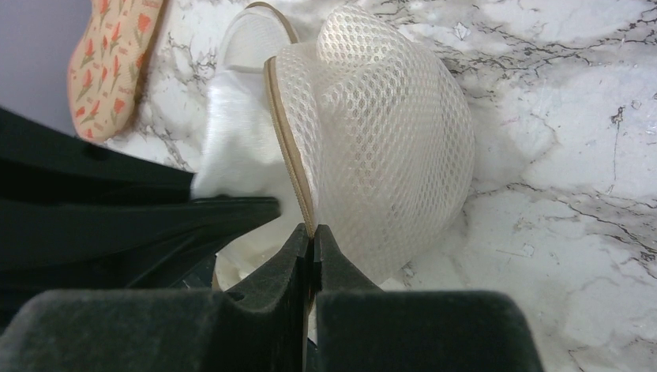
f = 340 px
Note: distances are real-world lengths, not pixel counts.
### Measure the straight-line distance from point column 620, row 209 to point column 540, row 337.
8.5 cm.

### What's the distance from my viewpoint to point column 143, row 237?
13.1 cm.

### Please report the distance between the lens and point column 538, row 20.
19.0 cm.

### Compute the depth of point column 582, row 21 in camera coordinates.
17.9 cm.

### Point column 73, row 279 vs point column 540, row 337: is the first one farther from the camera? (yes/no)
No.

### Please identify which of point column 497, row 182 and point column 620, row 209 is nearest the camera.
Point column 620, row 209.

